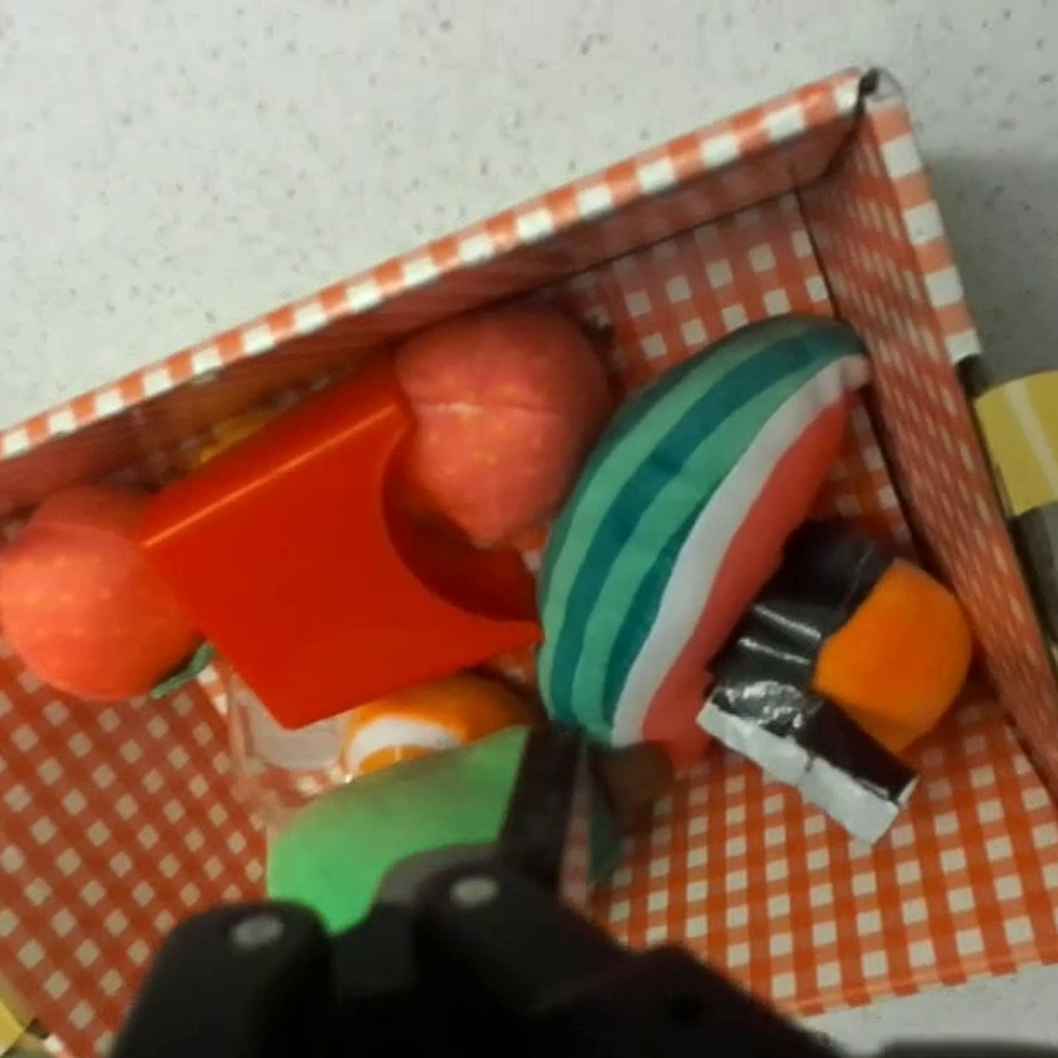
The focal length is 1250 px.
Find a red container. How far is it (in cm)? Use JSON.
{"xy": [311, 559], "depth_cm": 27.4}
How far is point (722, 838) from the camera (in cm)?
31.7
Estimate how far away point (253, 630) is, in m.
0.28
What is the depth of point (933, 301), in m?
0.20
